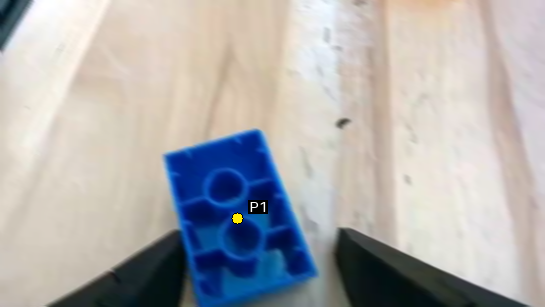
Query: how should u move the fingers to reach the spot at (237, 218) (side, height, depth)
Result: 0.8 centimeters left, 1.5 centimeters up, 1.3 centimeters back
